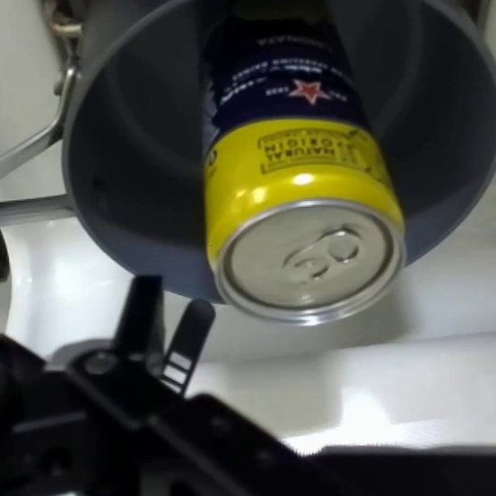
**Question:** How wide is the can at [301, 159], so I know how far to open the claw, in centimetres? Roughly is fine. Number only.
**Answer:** 5

